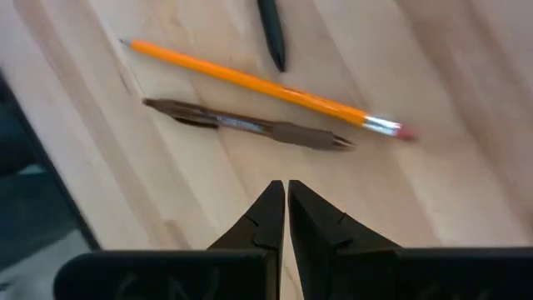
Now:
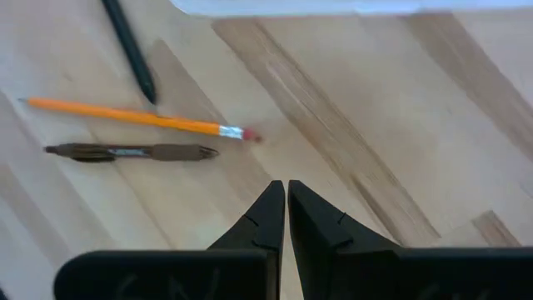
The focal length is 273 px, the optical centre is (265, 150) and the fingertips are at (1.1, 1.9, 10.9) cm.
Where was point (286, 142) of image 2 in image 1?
[448, 150]
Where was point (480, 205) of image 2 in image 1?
out of view
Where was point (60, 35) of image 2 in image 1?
out of view
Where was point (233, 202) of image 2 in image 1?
[354, 204]
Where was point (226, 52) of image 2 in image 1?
[398, 21]
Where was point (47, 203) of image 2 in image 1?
[137, 157]
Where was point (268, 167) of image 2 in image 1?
[412, 175]
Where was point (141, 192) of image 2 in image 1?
[244, 170]
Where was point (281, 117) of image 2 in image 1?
[452, 118]
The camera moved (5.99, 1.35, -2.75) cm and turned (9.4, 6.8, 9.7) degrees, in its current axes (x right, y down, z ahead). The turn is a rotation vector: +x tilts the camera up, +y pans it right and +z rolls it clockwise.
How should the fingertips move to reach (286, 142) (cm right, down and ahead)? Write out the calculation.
In image 1: (448, 150)
Lens distortion: small
With the camera's turn undone = (448, 150) rotated by (-9.4, -6.8, -9.7) degrees = (406, 167)
Shift in x = 406 - 286 = 120 px
Pixels from centre = 406 - 265 = 141 px
Depth = (focal length × move right - pixels from centre × move ahead) / shift = (273 × 5.99 - 141 × (-2.75)) / 120 = (1635.27 - (-387.75)) / 120 = 2023.02 / 120 = 16.9 cm
Right of the camera = (x - centre x) × depth / focal length = (286 - 265) × 16.9 / 273 = 1.3 cm
Down from the camera = (y - centre y) × depth / focal length = (142 - 150) × 16.9 / 273 = -0.5 cm
From the fingertips = (right, down, depth) - fingertips = (1.3, -0.5, 16.9) - (1.1, 1.9, 10.9) = (0.2, -2.4, 6.0) cm
Between the fingers? no
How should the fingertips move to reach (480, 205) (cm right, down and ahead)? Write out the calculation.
In image 1: out of view, so can't triangulate
Depth by eye ≈ 14.5 cm
Right of the camera ≈ 11.6 cm
Down from the camera ≈ 3.0 cm
From the fingertips = (right, down, depth) - fingertips = (11.6, 3.0, 14.5) - (1.1, 1.9, 10.9) = (10.5, 1.1, 3.6) cm
Between the fingers? no
